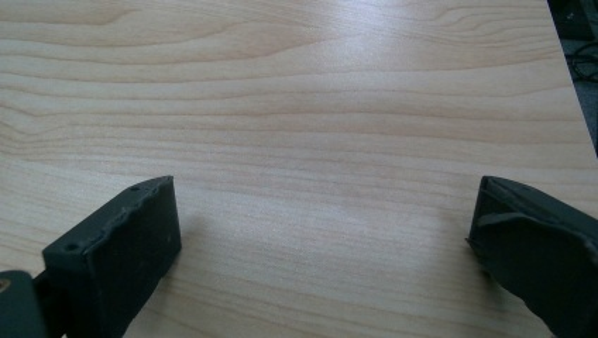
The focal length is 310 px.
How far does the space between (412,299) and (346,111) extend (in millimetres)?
69

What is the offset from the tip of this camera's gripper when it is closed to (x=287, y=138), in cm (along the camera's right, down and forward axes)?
(-1.3, -1.8, 0.2)

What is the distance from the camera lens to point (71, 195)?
4.11 inches

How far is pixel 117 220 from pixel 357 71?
4.12 inches

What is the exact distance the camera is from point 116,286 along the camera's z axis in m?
0.061

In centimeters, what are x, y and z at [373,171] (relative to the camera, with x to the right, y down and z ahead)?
(2.6, 0.1, 10.8)

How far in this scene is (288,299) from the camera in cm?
8.9

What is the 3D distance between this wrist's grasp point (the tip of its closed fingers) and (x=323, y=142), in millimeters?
16

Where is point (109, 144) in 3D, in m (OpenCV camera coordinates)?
(-0.070, -0.009, 0.113)

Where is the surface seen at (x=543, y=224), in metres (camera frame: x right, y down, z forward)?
(0.050, 0.011, 0.062)

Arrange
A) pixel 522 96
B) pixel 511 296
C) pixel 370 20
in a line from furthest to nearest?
1. pixel 370 20
2. pixel 522 96
3. pixel 511 296

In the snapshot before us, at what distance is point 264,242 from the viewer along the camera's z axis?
0.318 feet

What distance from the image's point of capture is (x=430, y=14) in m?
0.145

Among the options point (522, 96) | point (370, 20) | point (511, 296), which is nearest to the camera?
point (511, 296)

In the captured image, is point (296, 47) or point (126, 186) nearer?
point (126, 186)

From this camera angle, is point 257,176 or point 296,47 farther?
point 296,47

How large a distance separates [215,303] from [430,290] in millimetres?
64

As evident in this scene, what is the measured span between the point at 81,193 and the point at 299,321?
8.5 cm

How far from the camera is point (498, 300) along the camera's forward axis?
8.9 centimetres

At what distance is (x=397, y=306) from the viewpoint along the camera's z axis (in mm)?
88

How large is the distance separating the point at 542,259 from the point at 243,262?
0.246 ft

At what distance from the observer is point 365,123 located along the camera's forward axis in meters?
0.117

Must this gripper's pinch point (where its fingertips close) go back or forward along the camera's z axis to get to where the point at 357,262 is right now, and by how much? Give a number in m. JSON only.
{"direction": "back", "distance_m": 0.018}

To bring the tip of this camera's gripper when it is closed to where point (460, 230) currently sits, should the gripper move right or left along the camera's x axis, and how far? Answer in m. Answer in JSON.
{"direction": "right", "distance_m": 0.043}

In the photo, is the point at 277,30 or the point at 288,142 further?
the point at 277,30

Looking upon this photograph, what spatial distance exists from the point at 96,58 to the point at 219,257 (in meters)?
0.106

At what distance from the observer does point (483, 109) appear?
12.0 centimetres
